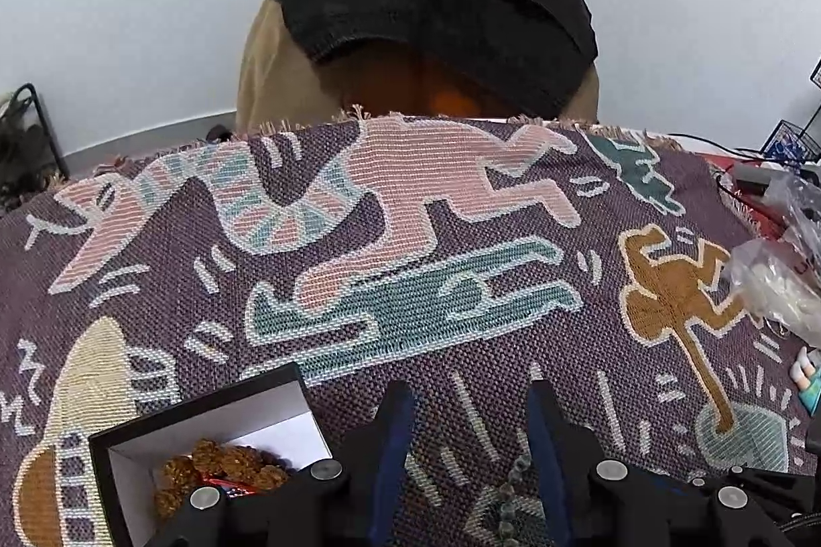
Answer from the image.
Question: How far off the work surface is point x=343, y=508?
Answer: 4.9 in

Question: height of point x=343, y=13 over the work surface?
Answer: 2.4 in

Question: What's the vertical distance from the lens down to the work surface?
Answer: 8.3 in

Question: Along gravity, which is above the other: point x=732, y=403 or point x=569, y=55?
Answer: Point x=569, y=55

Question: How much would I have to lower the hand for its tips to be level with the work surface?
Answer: 3.5 in

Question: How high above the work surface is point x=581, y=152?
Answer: 0.6 in

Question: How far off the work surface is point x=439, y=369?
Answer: 0.0 in

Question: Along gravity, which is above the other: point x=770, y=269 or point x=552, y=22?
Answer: Point x=552, y=22

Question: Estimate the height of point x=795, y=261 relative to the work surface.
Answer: 1.7 in

